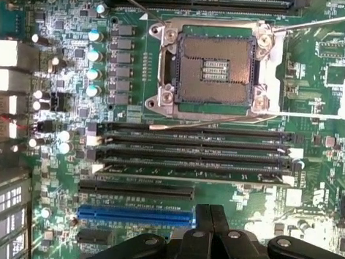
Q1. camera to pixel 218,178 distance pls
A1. Around 8.6 in.

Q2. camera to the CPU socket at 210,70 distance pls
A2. Around 8.6 in.

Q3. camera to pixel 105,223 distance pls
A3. Around 9.2 in.

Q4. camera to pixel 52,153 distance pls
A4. Around 9.3 in.

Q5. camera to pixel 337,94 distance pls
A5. Around 8.3 in.

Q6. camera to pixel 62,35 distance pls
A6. Around 9.0 in.

